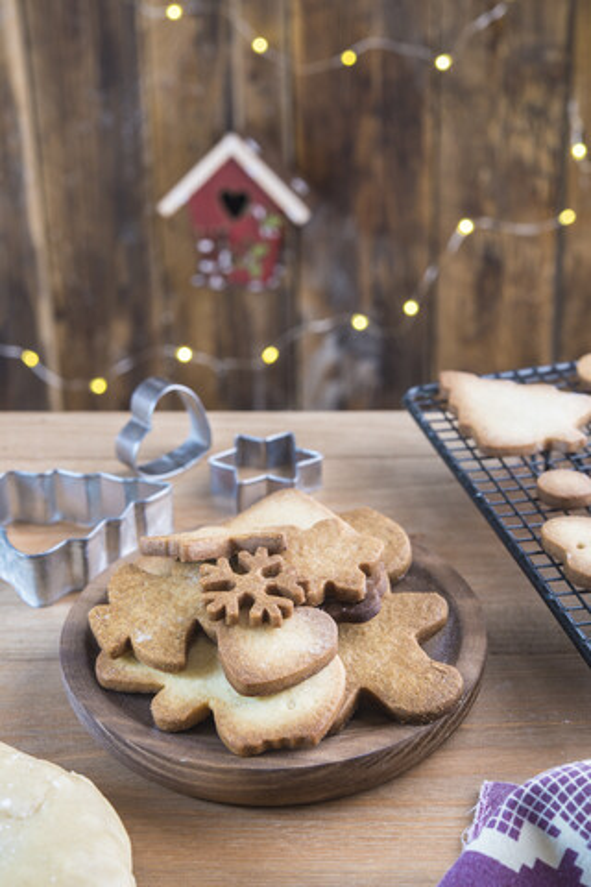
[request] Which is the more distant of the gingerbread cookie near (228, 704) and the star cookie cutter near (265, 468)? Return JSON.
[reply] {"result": "star cookie cutter"}
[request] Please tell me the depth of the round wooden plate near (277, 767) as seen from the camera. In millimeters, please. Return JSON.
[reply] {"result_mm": 687}
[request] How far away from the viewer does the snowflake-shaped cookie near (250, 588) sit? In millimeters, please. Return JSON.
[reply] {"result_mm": 743}
